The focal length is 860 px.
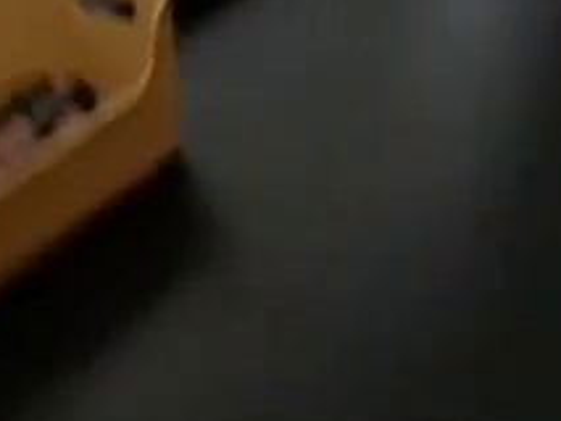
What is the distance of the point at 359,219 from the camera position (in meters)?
0.265

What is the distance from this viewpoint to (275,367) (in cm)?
22.1

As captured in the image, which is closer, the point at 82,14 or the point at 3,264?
the point at 3,264

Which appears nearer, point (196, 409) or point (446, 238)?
point (196, 409)

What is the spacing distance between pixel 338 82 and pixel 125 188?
97 millimetres

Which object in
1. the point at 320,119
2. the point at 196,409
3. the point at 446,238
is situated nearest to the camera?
the point at 196,409

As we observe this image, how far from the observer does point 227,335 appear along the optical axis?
233mm

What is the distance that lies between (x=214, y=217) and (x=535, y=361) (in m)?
0.113

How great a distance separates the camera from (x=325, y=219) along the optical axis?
0.267 metres

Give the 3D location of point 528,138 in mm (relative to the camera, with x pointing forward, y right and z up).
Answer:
(289, 85, 24)

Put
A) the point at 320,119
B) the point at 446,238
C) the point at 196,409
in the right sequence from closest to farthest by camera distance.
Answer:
the point at 196,409 → the point at 446,238 → the point at 320,119

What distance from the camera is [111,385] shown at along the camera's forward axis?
22.3 centimetres

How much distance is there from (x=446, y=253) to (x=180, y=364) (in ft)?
0.272

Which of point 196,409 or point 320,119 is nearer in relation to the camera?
point 196,409

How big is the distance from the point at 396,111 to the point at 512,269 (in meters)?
0.094

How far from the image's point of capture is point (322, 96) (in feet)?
1.076

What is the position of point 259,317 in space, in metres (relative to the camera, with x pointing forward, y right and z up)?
(0.237, -0.006, -0.030)

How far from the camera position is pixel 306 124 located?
312 mm

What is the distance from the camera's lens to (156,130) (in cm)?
28.5

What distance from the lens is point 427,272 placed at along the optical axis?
24.2 centimetres

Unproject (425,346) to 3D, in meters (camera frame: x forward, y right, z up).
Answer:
(0.220, 0.038, -0.036)

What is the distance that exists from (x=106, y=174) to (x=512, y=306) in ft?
0.428

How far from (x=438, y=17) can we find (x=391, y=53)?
36mm
